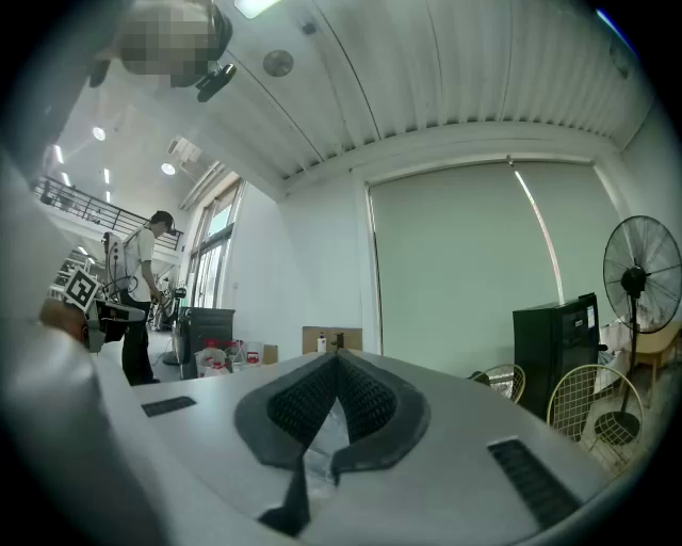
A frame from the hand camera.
Relative to the camera, point (x=218, y=151) sits at a depth of 4.1 feet.
The segment joining point (x=218, y=151) and point (x=415, y=325) has a length of 8.7 feet.
Measured in 3D, the distance from point (x=225, y=255) to point (x=312, y=274) is 8.5 feet.
The estimated depth of point (x=415, y=325) from the camera is 4.3 feet.
In terms of distance to the camera, between point (x=396, y=241) and point (x=250, y=277) the larger belongs to point (x=250, y=277).
The camera is separated from point (x=225, y=255) by 10.0 feet.
From where the picture was taken, point (x=216, y=355) is about 4.0 feet away.
In camera coordinates, point (x=312, y=274) has a depth of 5.5 feet.
